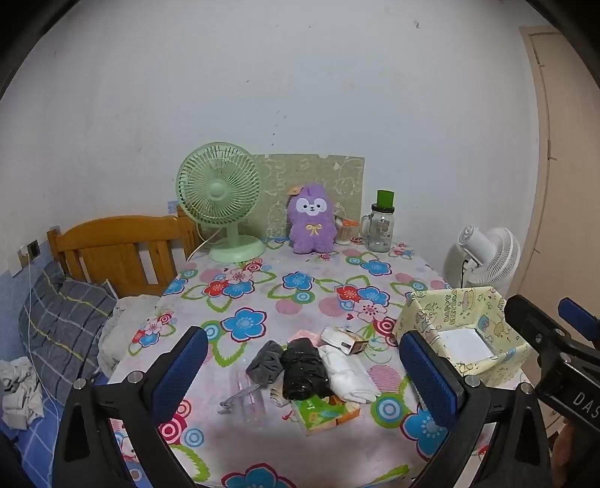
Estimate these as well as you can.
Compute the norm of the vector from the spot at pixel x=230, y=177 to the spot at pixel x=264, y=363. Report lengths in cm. 40.2 cm
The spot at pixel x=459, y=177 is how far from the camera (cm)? 72.5 cm
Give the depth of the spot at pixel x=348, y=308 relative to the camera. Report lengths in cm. 44.3 cm
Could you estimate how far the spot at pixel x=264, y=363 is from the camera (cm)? 25.9 cm
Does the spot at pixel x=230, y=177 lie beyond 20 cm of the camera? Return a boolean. true
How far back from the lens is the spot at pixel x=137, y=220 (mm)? 675 mm
